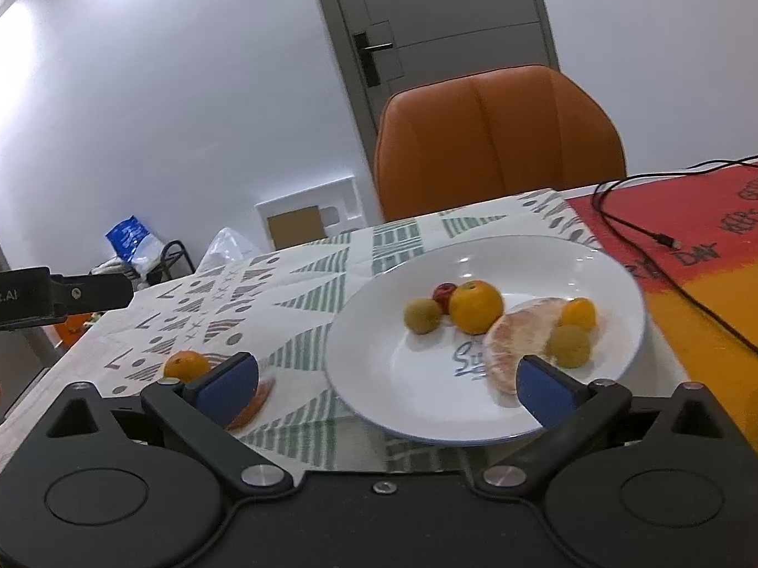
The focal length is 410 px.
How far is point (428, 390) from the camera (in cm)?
24.6
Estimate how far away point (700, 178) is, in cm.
41.7
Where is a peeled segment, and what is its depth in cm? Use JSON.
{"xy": [521, 331], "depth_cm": 24.4}
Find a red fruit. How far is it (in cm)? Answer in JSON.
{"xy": [442, 293], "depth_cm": 30.8}
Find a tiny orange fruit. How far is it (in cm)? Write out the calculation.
Location: (475, 303)
Endpoints: (456, 326), (493, 286)
Apparent span = √((493 − 456)² + (326 − 286)²) = 54 px
Physical span ≈ 3.7 cm
Depth = focal length × physical span ÷ apparent span = 410 × 3.7 ÷ 54 = 28.1 cm
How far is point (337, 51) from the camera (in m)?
1.49
